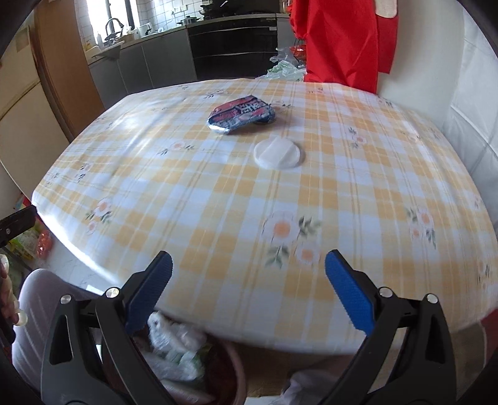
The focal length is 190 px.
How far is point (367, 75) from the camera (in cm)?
37.1
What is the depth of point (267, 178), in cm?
24.2
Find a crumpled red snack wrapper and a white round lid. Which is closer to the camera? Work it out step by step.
Crumpled red snack wrapper: pixel (241, 117), depth ≈ 30.1 cm
White round lid: pixel (278, 153), depth ≈ 26.1 cm
Comparison: 26.1 < 30.1
Closer to the camera: white round lid
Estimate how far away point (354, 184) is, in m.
0.226
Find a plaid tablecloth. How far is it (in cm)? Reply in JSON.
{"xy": [342, 193], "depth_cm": 21.9}
